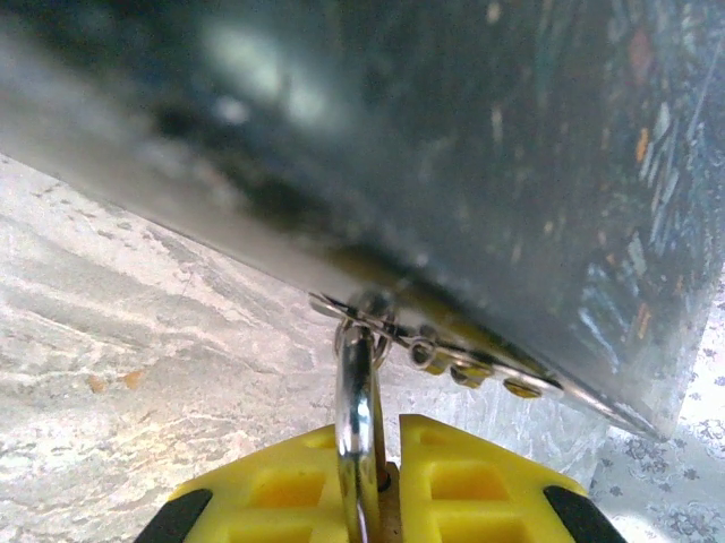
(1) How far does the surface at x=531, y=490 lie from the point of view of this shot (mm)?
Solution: 61 millimeters.
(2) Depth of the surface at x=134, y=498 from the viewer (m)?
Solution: 0.112 meters.
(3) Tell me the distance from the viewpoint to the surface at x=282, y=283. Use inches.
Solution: 5.1 inches.
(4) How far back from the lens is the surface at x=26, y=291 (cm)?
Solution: 8.6 centimeters.
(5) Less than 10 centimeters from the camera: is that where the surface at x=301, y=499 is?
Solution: Yes.
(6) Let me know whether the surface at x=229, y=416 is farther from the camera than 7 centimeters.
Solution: Yes.
